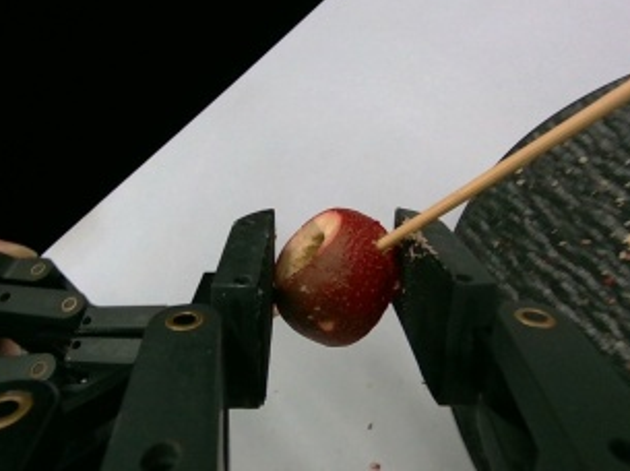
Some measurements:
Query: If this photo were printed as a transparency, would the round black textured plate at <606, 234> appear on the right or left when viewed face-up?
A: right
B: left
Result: A
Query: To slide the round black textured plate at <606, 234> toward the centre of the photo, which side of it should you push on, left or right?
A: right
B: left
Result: A
